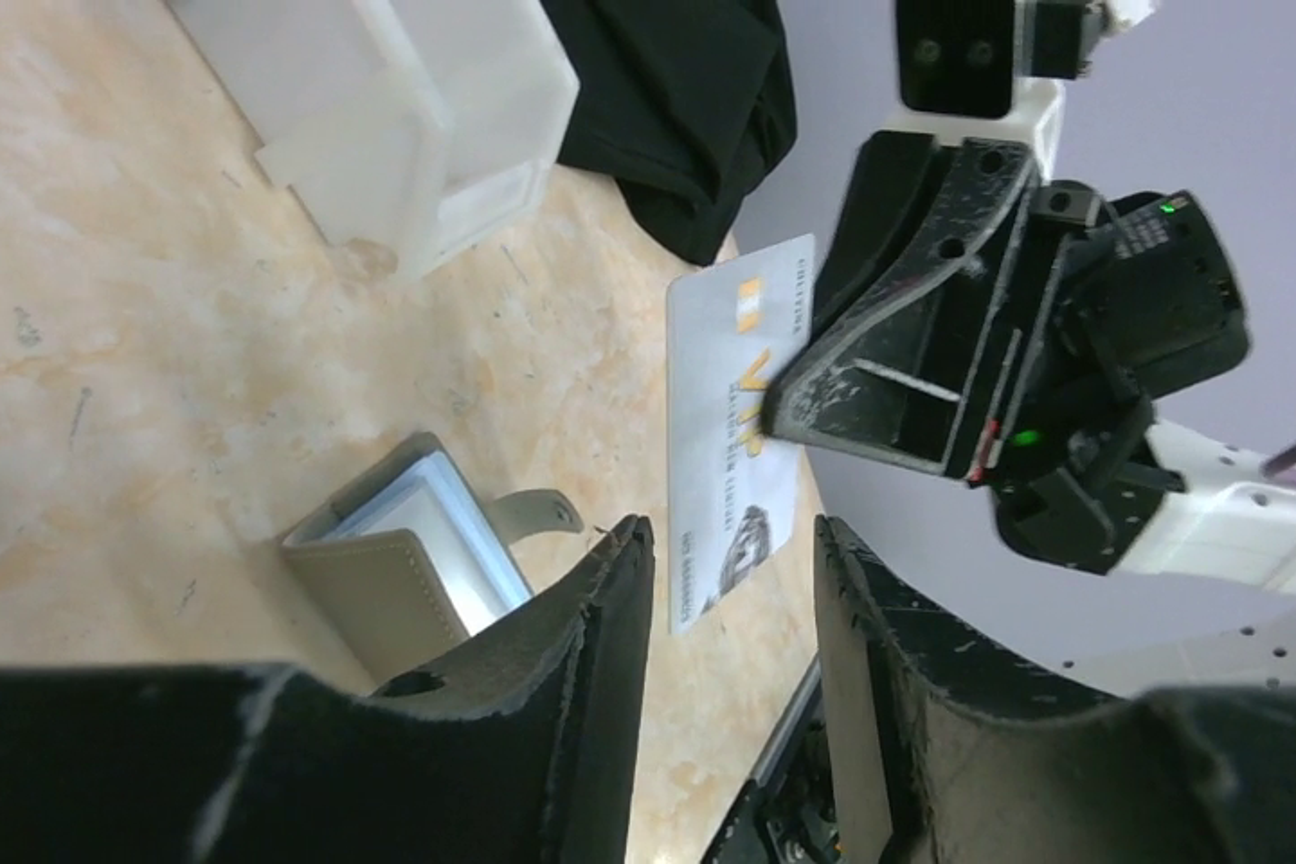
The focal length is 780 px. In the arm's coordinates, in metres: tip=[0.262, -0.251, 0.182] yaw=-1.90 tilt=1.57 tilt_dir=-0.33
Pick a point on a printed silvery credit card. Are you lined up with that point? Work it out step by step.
Printed silvery credit card: at (742, 305)
Going straight down, the gripper lands at: (206, 697)
Error right in the image: about -0.015 m (as if seen from straight overhead; perspective puts the point's pixel right of the landing spot)
Error up in the image: about 0.046 m
Image right, in the arm's axes = (cos(yaw), sin(yaw)) = (cos(-1.90), sin(-1.90)) = (-0.323, -0.946)
Image up, in the arm's axes = (-sin(yaw), cos(yaw)) = (0.946, -0.323)
Move = error right * image right + error up * image up = -0.015 * (-0.323, -0.946) + 0.046 * (0.946, -0.323) = (0.048, -0.001) m
New position = tip + move = (0.262, -0.251) + (0.048, -0.001) = (0.310, -0.252) m
Length of the move = sqrt(0.048^2 + (-0.001)^2) = 0.048 m
Lined up (within 0.02 m)? 0.048 >= 0.02, so no
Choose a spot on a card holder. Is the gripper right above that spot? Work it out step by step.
Card holder: at (371, 580)
Going straight down, the gripper lands at: (206, 697)
Error right in the image: about 0.016 m
Error up in the image: about 0.035 m
Image right, in the arm's axes = (cos(yaw), sin(yaw)) = (cos(-1.90), sin(-1.90)) = (-0.323, -0.946)
Image up, in the arm's axes = (-sin(yaw), cos(yaw)) = (0.946, -0.323)
Move = error right * image right + error up * image up = 0.016 * (-0.323, -0.946) + 0.035 * (0.946, -0.323) = (0.028, -0.026) m
New position = tip + move = (0.262, -0.251) + (0.028, -0.026) = (0.290, -0.277) m
Length of the move = sqrt(0.028^2 + (-0.026)^2) = 0.038 m
Lined up (within 0.02 m)? 0.038 >= 0.02, so no
